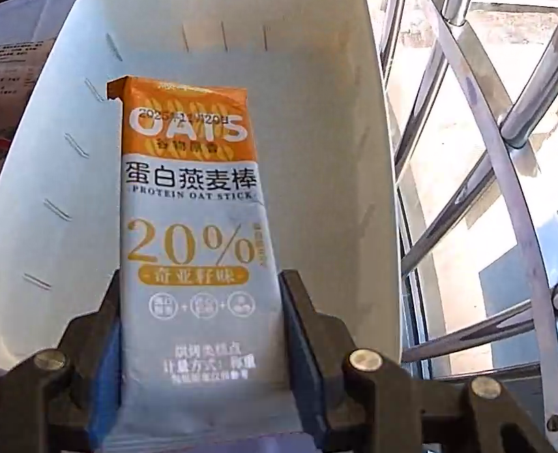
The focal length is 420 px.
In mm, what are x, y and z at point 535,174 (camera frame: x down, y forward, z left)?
(-28, 237, -172)

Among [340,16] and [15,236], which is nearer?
[15,236]

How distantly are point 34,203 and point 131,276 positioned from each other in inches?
8.46

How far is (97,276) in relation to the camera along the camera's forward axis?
0.949 feet

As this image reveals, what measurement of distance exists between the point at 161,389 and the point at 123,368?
1.0cm

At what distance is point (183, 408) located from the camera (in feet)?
0.303

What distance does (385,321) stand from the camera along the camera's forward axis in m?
0.208

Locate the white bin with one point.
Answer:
(368, 113)

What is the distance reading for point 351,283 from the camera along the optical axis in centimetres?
28.3

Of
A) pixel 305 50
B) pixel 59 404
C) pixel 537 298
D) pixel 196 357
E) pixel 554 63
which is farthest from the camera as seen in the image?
pixel 305 50

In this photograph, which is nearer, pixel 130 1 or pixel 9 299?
pixel 9 299

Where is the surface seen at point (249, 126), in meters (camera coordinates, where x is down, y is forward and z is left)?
(-0.033, 0.135, 0.009)

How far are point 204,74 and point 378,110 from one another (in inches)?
7.21

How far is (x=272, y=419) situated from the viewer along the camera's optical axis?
0.331ft

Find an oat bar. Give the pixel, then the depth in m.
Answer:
(198, 249), 0.108 m

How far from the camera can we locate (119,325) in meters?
0.093

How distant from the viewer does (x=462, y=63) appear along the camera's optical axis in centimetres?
28.3

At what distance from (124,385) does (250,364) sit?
0.031 m

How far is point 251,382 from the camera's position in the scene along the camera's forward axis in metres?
0.098
